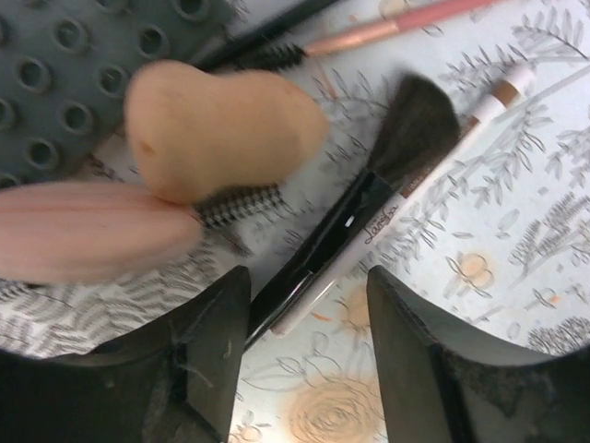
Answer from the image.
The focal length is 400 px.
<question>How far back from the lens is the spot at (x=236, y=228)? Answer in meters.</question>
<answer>0.146 m</answer>
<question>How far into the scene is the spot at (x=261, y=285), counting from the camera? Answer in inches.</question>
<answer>6.0 in</answer>
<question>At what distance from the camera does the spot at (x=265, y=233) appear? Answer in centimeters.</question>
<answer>14.7 cm</answer>
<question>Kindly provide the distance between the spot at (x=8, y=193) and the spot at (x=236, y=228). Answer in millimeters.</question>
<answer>68 mm</answer>
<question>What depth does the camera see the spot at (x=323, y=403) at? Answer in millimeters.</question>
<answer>171 mm</answer>
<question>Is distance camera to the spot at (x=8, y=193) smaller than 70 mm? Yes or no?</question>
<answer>No</answer>
